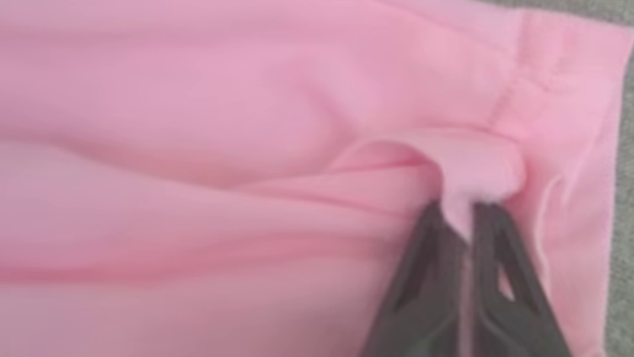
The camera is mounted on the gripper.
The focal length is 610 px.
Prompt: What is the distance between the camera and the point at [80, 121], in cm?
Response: Around 11.2cm.

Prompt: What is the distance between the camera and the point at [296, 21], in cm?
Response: Around 10.7cm.

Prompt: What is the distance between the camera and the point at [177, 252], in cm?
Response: Around 10.5cm.

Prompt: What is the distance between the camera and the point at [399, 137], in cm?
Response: Around 10.4cm.

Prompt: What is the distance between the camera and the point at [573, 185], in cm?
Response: Around 10.0cm.

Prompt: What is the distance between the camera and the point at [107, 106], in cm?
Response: Around 11.2cm.

